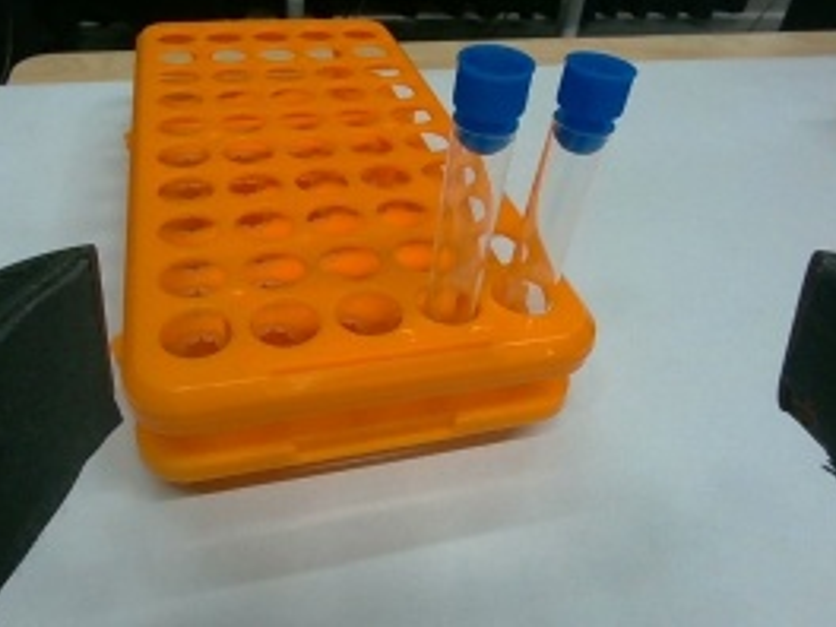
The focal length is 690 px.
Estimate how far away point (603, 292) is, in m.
0.274
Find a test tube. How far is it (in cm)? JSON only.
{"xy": [495, 71], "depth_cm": 14.0}
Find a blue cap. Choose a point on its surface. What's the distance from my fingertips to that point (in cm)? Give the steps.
Where the fingertips would meet: pixel (443, 288), depth ≈ 11.2 cm
Blue cap: pixel (590, 93), depth ≈ 15.2 cm
Ahead = object depth - fingertip depth = 15.2 - 11.2 = 4.0 cm
Right of the fingertips ≈ 3.6 cm
Down from the fingertips ≈ -4.1 cm
Total distance = √(ahead² + right² + down²) = √(4.0² + 3.6² + (-4.1)²) = 6.8 cm
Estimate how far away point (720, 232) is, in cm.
31.5
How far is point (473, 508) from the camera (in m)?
0.193
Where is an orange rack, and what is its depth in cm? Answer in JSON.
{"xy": [292, 368], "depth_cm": 16.9}
